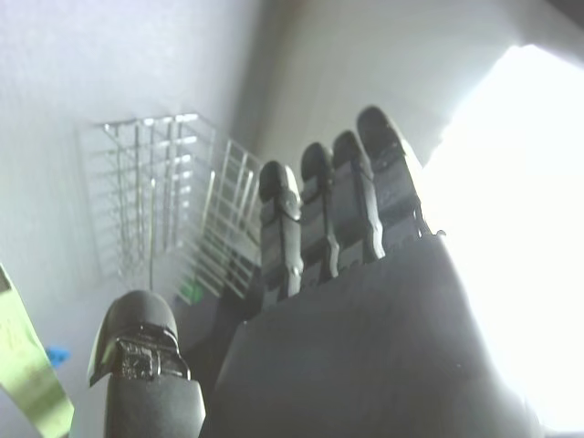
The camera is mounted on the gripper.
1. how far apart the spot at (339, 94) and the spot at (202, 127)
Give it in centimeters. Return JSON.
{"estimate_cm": 19.7}
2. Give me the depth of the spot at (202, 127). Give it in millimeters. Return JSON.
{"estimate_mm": 389}
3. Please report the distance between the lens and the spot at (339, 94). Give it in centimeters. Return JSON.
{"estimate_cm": 42.5}
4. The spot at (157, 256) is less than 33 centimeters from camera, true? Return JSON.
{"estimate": false}
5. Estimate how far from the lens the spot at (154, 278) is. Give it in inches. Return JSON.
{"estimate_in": 19.2}
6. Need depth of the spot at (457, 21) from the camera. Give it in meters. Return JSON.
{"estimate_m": 0.342}
